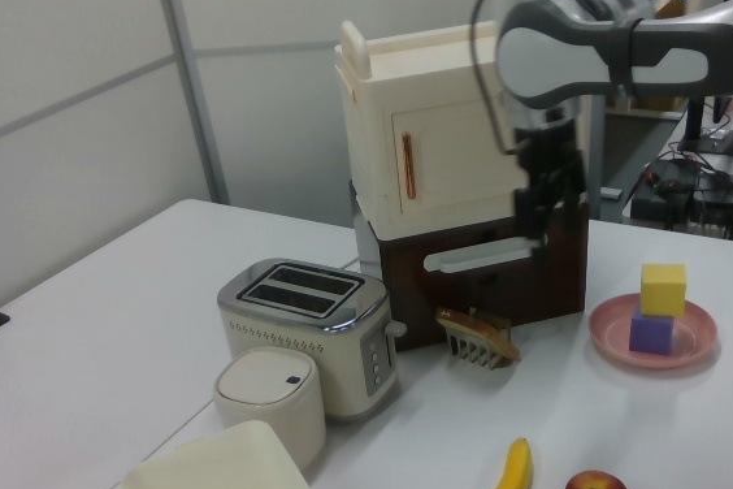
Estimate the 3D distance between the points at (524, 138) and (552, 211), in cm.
9.6
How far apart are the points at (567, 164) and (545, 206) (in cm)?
6.1
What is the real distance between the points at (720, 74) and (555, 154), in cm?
28.4
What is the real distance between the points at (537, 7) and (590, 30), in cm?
6.9
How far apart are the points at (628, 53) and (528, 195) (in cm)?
25.6
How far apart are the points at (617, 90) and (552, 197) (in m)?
0.246
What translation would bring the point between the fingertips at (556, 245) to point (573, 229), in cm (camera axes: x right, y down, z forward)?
2.7, -2.2, 2.6
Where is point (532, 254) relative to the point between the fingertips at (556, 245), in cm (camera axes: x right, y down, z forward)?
-3.8, 1.4, -4.1
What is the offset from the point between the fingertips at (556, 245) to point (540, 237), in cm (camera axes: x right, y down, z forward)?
-3.1, -0.6, -5.6
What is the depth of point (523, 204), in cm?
93.4
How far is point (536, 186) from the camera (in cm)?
94.1
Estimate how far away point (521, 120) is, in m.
0.910
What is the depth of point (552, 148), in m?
0.921
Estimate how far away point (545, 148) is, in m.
0.922
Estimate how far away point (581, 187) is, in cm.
102.9
